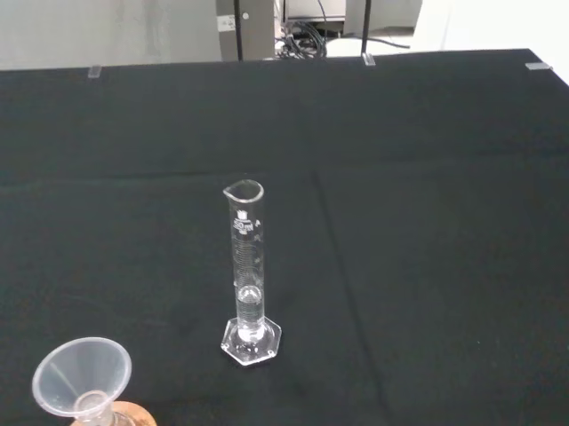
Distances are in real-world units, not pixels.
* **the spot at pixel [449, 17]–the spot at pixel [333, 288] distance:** 116.6 centimeters
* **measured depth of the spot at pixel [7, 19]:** 181.2 centimeters
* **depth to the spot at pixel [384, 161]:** 79.0 centimeters
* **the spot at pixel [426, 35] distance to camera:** 161.4 centimeters
